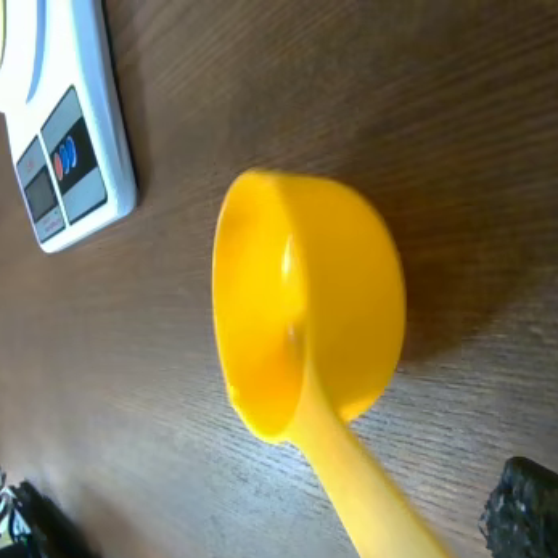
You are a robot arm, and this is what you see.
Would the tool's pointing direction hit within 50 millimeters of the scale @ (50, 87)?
No
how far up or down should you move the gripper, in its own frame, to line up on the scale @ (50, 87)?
Up 55 millimeters
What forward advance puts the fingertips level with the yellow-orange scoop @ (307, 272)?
20 millimeters
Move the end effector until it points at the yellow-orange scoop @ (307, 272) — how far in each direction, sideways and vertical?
Right 11 millimeters, up 33 millimeters
